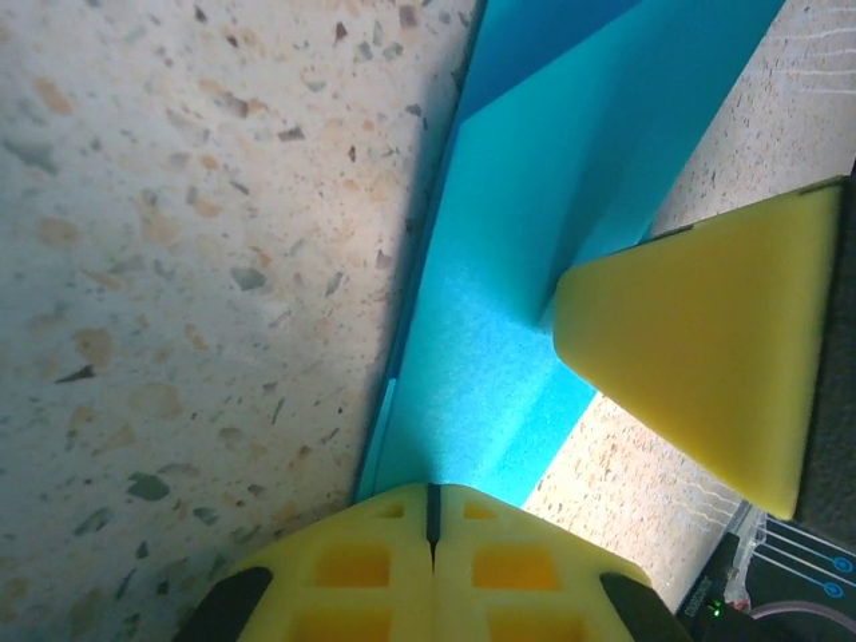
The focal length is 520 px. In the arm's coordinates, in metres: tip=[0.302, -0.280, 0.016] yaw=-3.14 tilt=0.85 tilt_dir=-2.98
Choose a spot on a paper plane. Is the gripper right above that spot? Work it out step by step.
Paper plane: at (495, 336)
Going straight down, the gripper lands at: (421, 503)
Error right in the image ≈ 0.019 m
Error up in the image ≈ 0.028 m
Image right, in the arm's axes = (cos(yaw), sin(yaw)) = (cos(-3.14), sin(-3.14)) = (-1.000, -0.002)
Image up, in the arm's axes = (-sin(yaw), cos(yaw)) = (0.002, -1.000)
Move = error right × image right + error up × image up = 0.019 × (-1.000, -0.002) + 0.028 × (0.002, -1.000) = (-0.019, -0.028) m
Goal = tip + move = (0.302, -0.280) + (-0.019, -0.028) = (0.283, -0.308) m
Distance to move = √((-0.019)² + (-0.028)²) = 0.034 m
Lined up (within 0.02 m)? 0.034 ≥ 0.02, so no
